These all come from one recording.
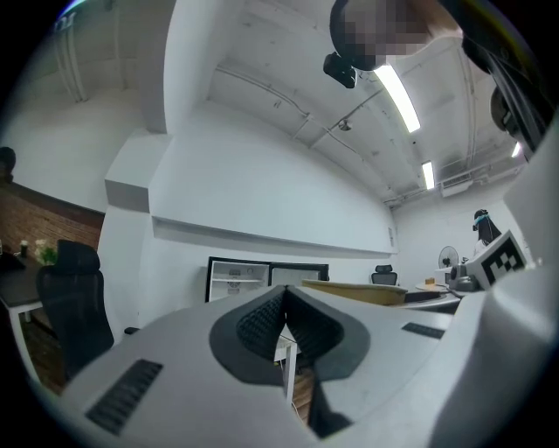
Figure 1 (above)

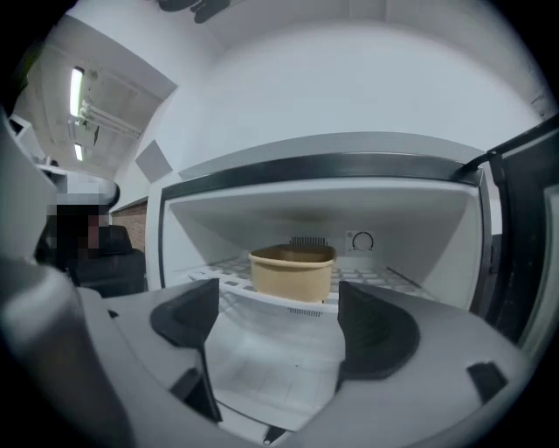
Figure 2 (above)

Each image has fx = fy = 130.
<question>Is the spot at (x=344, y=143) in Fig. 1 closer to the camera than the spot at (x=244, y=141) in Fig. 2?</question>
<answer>no</answer>
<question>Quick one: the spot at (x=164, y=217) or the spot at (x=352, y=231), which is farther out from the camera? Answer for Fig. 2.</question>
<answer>the spot at (x=352, y=231)</answer>
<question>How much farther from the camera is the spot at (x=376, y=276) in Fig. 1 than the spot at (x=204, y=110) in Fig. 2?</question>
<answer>1.92 metres</answer>
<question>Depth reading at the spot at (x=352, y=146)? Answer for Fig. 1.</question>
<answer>roughly 1.91 metres</answer>
